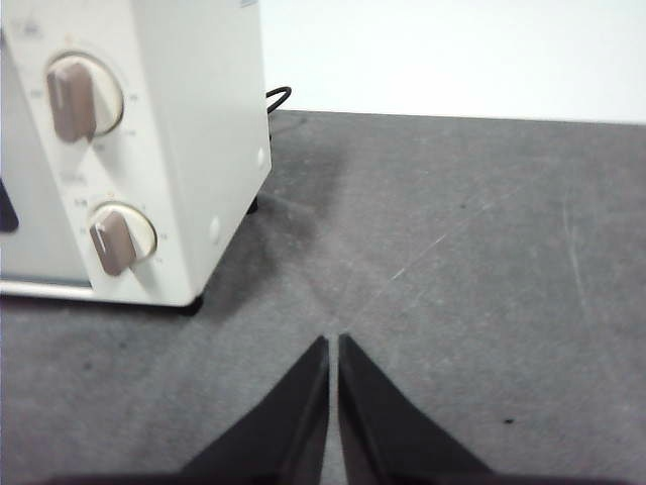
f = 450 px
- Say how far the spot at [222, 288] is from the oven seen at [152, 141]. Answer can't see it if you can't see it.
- 14.1 centimeters
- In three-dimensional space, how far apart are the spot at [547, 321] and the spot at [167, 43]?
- 28.3 centimeters
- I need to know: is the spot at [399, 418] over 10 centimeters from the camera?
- nope
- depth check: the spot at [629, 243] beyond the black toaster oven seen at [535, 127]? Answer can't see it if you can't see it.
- can't see it
